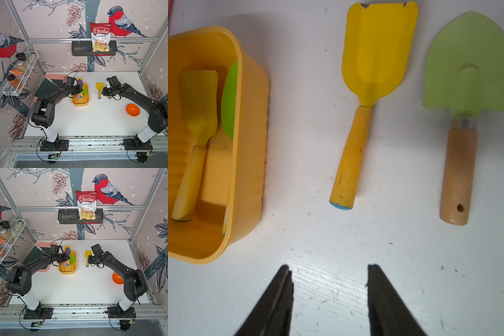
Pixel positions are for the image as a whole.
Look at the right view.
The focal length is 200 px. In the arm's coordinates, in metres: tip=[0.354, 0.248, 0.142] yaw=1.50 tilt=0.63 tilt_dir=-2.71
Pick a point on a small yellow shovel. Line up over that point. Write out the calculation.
Small yellow shovel: at (196, 115)
Spot straight below the gripper: (366, 221)
Offset right in the picture ≈ -0.236 m
Offset up in the picture ≈ 0.127 m
Picture right, in the arm's axes = (cos(yaw), sin(yaw)) = (cos(1.50), sin(1.50)) = (0.071, 0.997)
Picture up, in the arm's axes = (-sin(yaw), cos(yaw)) = (-0.997, 0.071)
Move = offset right * picture right + offset up * picture up = -0.236 * (0.071, 0.997) + 0.127 * (-0.997, 0.071) = (-0.143, -0.226) m
Goal = tip + move = (0.354, 0.248) + (-0.143, -0.226) = (0.211, 0.022) m
Distance to move = sqrt((-0.143)^2 + (-0.226)^2) = 0.267 m
Already lined up (within 0.02 m)? 0.267 >= 0.02, so no
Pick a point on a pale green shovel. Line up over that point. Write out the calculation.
Pale green shovel: at (467, 75)
Spot straight below the gripper: (366, 221)
Offset right in the picture ≈ 0.097 m
Offset up in the picture ≈ 0.133 m
Picture right, in the arm's axes = (cos(yaw), sin(yaw)) = (cos(1.50), sin(1.50)) = (0.071, 0.997)
Picture up, in the arm's axes = (-sin(yaw), cos(yaw)) = (-0.997, 0.071)
Move = offset right * picture right + offset up * picture up = 0.097 * (0.071, 0.997) + 0.133 * (-0.997, 0.071) = (-0.126, 0.106) m
Goal = tip + move = (0.354, 0.248) + (-0.126, 0.106) = (0.228, 0.354) m
Distance to move = sqrt((-0.126)^2 + 0.106^2) = 0.165 m
Already lined up (within 0.02 m)? 0.165 >= 0.02, so no
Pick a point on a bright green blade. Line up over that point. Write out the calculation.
Bright green blade: at (230, 100)
Spot straight below the gripper: (366, 221)
Offset right in the picture ≈ -0.172 m
Offset up in the picture ≈ 0.139 m
Picture right, in the arm's axes = (cos(yaw), sin(yaw)) = (cos(1.50), sin(1.50)) = (0.071, 0.997)
Picture up, in the arm's axes = (-sin(yaw), cos(yaw)) = (-0.997, 0.071)
Move = offset right * picture right + offset up * picture up = -0.172 * (0.071, 0.997) + 0.139 * (-0.997, 0.071) = (-0.151, -0.162) m
Goal = tip + move = (0.354, 0.248) + (-0.151, -0.162) = (0.203, 0.086) m
Distance to move = sqrt((-0.151)^2 + (-0.162)^2) = 0.221 m
Already lined up (within 0.02 m)? 0.221 >= 0.02, so no
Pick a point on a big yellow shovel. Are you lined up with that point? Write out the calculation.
Big yellow shovel: at (374, 63)
Spot straight below the gripper: (366, 221)
Offset right in the picture ≈ 0.013 m
Offset up in the picture ≈ 0.159 m
Picture right, in the arm's axes = (cos(yaw), sin(yaw)) = (cos(1.50), sin(1.50)) = (0.071, 0.997)
Picture up, in the arm's axes = (-sin(yaw), cos(yaw)) = (-0.997, 0.071)
Move = offset right * picture right + offset up * picture up = 0.013 * (0.071, 0.997) + 0.159 * (-0.997, 0.071) = (-0.158, 0.024) m
Goal = tip + move = (0.354, 0.248) + (-0.158, 0.024) = (0.196, 0.272) m
Distance to move = sqrt((-0.158)^2 + 0.024^2) = 0.160 m
Lined up (within 0.02 m)? 0.160 >= 0.02, so no
